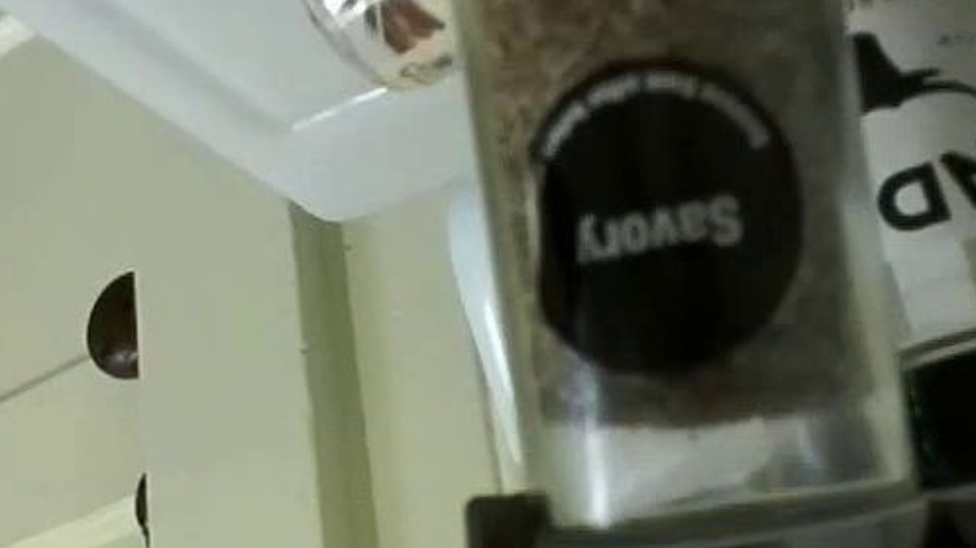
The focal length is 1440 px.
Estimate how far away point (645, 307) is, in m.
0.14
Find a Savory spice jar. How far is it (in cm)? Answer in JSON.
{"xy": [682, 230], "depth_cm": 14.4}
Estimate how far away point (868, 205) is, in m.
0.15
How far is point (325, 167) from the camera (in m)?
0.40
